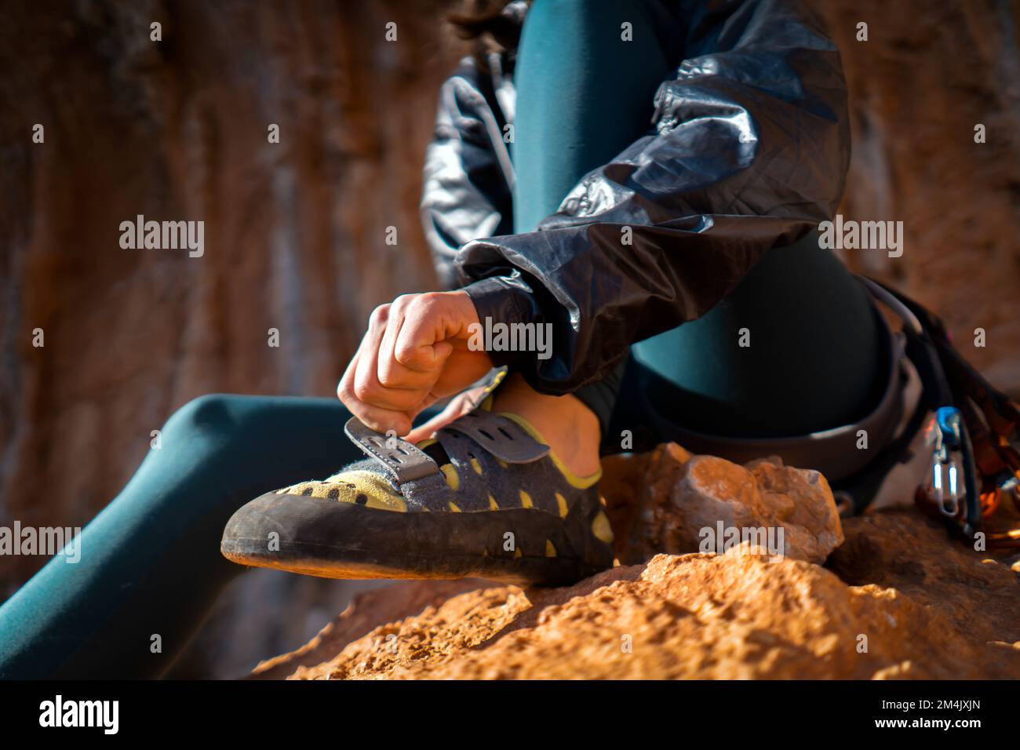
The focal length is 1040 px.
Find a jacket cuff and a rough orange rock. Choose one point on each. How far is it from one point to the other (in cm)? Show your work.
Jacket cuff: pixel (503, 309), depth ~ 62.9 cm
Rough orange rock: pixel (726, 505), depth ~ 68.8 cm
Gap across the image ~ 19.3 cm
Depth gap = 68.8 - 62.9 = 5.9 cm
Straight-line distance = sqrt(gap across the image**2 + depth gap**2) = sqrt(19.3**2 + 5.9**2) = 20.2 cm
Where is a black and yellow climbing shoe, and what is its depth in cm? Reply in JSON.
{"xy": [435, 510], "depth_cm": 60.5}
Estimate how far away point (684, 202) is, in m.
0.67
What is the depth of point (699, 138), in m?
0.69
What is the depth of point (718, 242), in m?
0.66
